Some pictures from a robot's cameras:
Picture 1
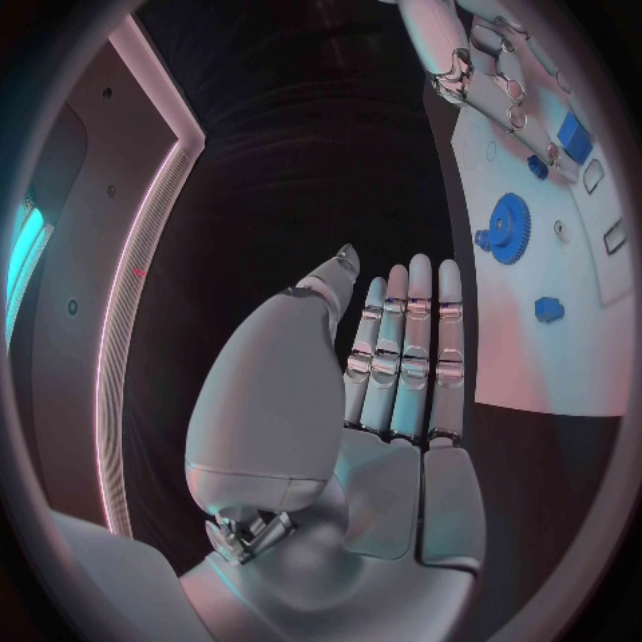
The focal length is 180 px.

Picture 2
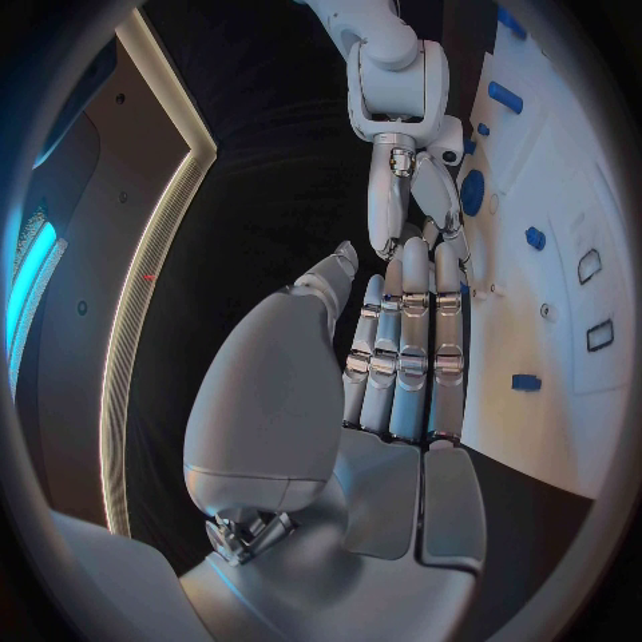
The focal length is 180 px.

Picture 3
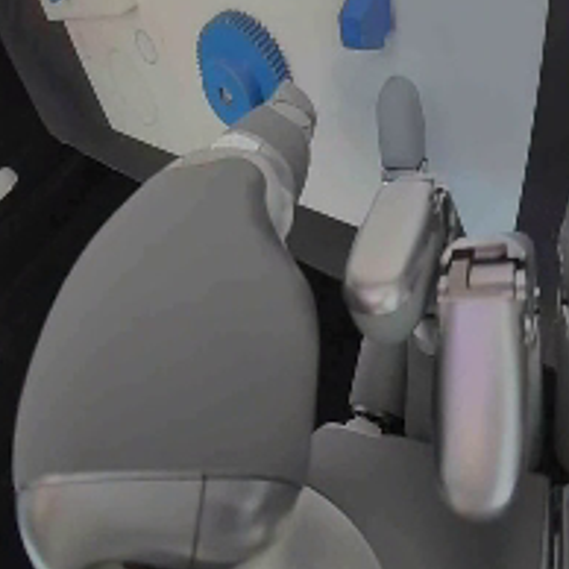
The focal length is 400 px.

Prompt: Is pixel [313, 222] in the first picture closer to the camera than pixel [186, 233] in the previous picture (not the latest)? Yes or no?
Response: yes

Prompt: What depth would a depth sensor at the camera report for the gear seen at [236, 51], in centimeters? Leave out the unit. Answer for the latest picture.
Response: 19.5

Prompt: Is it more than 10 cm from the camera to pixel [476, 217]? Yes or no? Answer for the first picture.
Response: yes

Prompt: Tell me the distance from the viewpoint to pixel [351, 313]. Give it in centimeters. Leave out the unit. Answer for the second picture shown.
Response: 67.9

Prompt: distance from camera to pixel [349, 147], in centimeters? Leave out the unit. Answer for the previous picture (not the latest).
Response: 87.5

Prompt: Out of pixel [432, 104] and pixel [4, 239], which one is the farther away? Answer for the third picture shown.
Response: pixel [4, 239]

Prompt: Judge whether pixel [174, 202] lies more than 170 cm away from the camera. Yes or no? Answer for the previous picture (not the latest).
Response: no

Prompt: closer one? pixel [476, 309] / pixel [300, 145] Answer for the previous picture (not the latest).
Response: pixel [476, 309]

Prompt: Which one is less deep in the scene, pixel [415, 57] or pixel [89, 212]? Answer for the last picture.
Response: pixel [415, 57]

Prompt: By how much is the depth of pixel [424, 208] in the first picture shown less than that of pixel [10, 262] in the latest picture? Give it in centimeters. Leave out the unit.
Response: 31.1

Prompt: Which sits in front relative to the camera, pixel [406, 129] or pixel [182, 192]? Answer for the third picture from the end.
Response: pixel [406, 129]

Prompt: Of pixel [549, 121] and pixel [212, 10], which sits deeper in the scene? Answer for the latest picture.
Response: pixel [212, 10]

